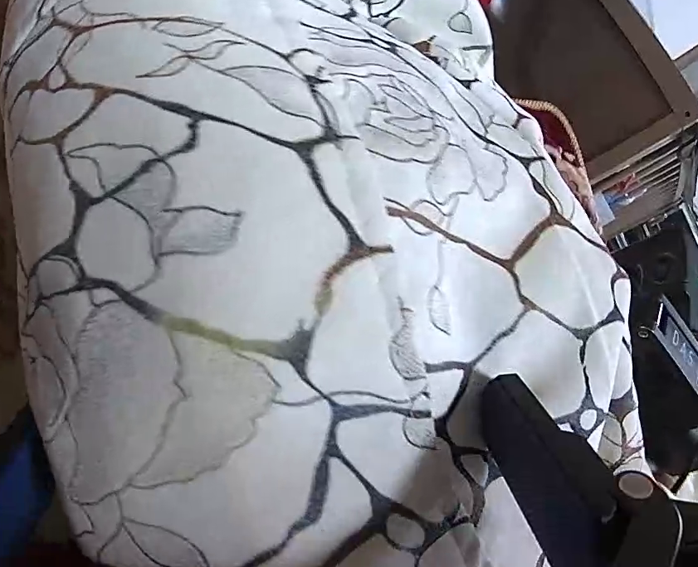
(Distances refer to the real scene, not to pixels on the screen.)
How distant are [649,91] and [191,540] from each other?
105.7 cm

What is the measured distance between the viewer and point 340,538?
77 mm

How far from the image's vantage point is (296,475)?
0.076 meters

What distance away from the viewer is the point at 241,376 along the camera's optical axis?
0.248 feet

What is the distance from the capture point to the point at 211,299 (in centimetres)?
7.6

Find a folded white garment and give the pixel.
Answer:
(249, 199)

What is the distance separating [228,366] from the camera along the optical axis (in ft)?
0.247

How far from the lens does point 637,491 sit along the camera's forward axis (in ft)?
0.244

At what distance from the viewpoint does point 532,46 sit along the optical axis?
0.883 meters

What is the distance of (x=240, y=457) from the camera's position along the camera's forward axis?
7.4 centimetres

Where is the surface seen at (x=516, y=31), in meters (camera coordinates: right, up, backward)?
(0.321, 0.447, -0.814)

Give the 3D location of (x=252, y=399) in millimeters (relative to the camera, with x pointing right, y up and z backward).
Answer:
(-14, -18, -76)

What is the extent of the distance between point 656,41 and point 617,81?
12.7 cm

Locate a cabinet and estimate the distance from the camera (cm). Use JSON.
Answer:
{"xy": [597, 66], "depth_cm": 86.9}
